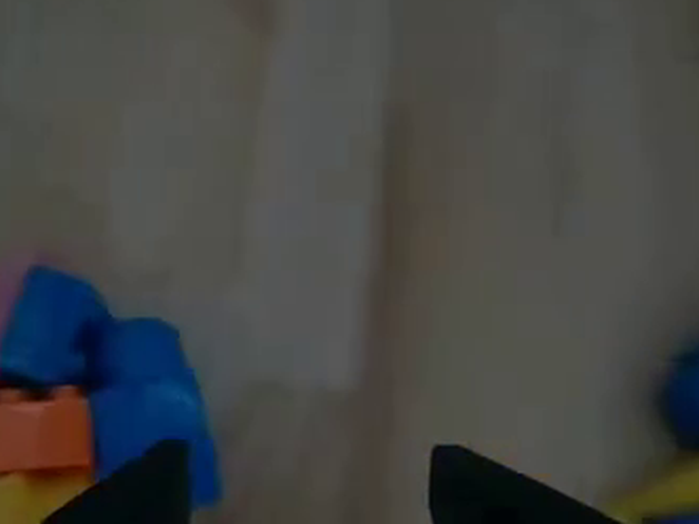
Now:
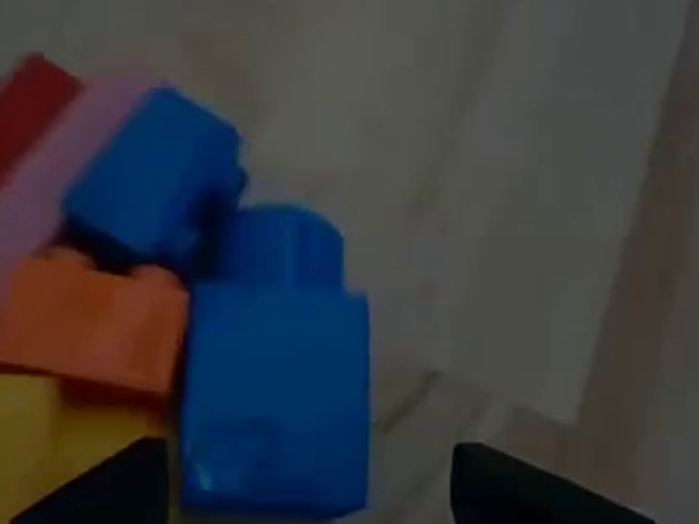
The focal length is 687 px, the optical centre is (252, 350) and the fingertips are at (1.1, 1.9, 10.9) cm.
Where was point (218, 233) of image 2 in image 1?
[95, 352]
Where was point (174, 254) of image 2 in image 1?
[71, 374]
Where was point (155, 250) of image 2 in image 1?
[59, 376]
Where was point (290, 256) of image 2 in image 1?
[145, 356]
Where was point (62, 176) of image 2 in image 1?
out of view
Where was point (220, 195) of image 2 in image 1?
[91, 326]
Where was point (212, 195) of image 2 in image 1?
[86, 328]
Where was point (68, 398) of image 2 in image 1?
[34, 478]
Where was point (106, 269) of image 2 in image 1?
[33, 397]
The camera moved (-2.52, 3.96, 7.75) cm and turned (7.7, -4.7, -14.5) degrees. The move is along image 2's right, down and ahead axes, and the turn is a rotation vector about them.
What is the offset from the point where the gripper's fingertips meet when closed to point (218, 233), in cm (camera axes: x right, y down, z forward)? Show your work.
Same point in image 1: (95, 352)
Lens distortion: small
Corrected for the turn = (95, 352) rotated by (-7.7, 4.7, 14.5) degrees = (145, 411)
Shift in y = 411 - 233 = 178 px
Pixels from centre = 411 - 350 = 61 px
Depth = (focal length · move down - pixels from centre · move ahead) / shift = (687 · 3.96 - 61 · 7.75) / 178 = (2720.52 - 472.75) / 178 = 2247.77 / 178 = 12.6 cm
Right of the camera = (x - centre x) · depth / focal length = (218 - 252) · 12.6 / 687 = -0.6 cm
Down from the camera = (y - centre y) · depth / focal length = (233 - 350) · 12.6 / 687 = -2.1 cm
Offset = (right, down, depth) - fingertips = (-0.6, -2.1, 12.6) - (1.1, 1.9, 10.9) = (-1.7, -4.0, 1.7) cm
If I closed now, would that point be between the fingertips? no
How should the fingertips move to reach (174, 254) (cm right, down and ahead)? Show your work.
Same point in image 1: (71, 374)
Lens distortion: small
Corrected for the turn = (71, 374) rotated by (-7.7, 4.7, 14.5) degrees = (116, 426)
Shift in y = 426 - 254 = 172 px
Pixels from centre = 426 - 350 = 76 px
Depth = (focal length · move down - pixels from centre · move ahead) / shift = (687 · 3.96 - 76 · 7.75) / 172 = (2720.52 - 589) / 172 = 2131.52 / 172 = 12.4 cm
Right of the camera = (x - centre x) · depth / focal length = (174 - 252) · 12.4 / 687 = -1.4 cm
Down from the camera = (y - centre y) · depth / focal length = (254 - 350) · 12.4 / 687 = -1.7 cm
Offset = (right, down, depth) - fingertips = (-1.4, -1.7, 12.4) - (1.1, 1.9, 10.9) = (-2.5, -3.6, 1.5) cm
If I closed now, would that point be between the fingertips? no
